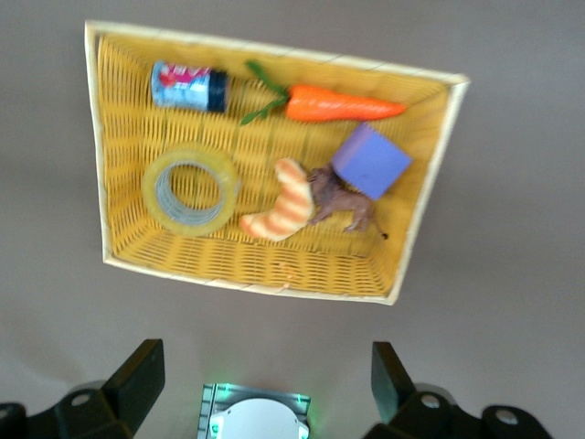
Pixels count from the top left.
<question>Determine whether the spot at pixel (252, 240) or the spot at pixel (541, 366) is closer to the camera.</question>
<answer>The spot at pixel (252, 240)</answer>
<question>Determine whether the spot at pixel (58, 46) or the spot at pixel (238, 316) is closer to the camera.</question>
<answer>The spot at pixel (58, 46)</answer>
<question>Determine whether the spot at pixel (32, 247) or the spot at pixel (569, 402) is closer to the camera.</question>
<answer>The spot at pixel (32, 247)</answer>
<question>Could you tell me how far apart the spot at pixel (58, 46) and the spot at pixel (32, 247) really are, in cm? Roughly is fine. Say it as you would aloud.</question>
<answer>Twenty-eight centimetres</answer>
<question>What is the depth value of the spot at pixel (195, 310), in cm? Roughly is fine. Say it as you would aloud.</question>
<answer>Fifty-five centimetres</answer>
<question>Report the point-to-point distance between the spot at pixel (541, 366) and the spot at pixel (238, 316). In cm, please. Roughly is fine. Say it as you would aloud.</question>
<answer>Fifty-three centimetres</answer>
